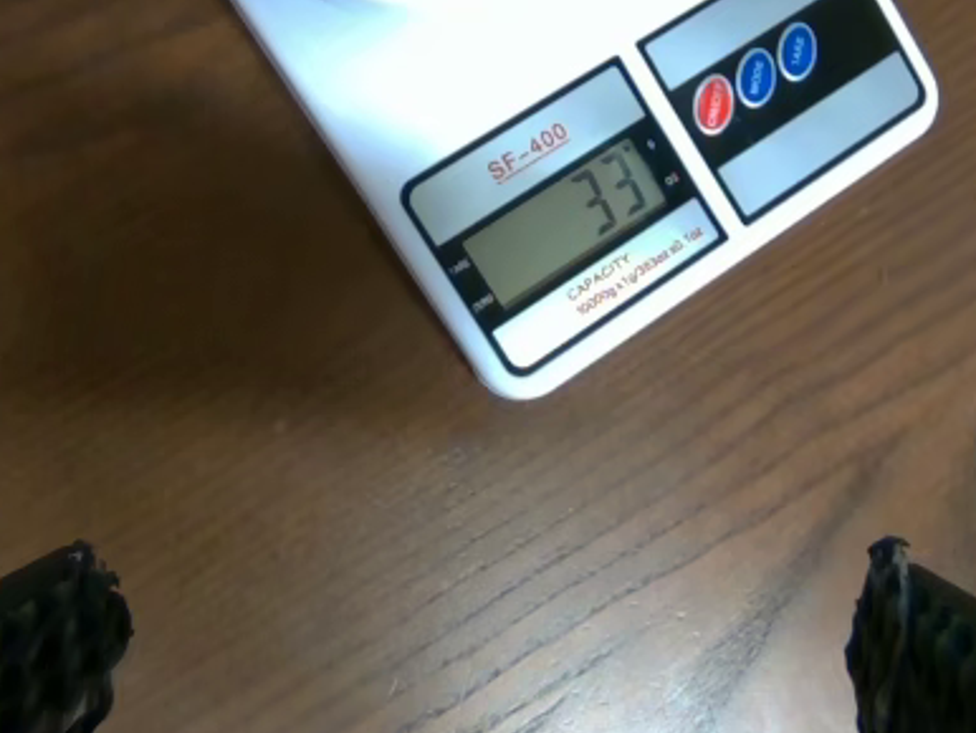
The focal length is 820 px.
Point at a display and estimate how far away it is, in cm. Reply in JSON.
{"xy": [580, 213], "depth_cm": 20.6}
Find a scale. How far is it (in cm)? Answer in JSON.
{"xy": [597, 115], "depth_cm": 20.8}
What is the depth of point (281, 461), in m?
0.204
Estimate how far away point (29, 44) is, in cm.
20.9
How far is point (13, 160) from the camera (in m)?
0.204
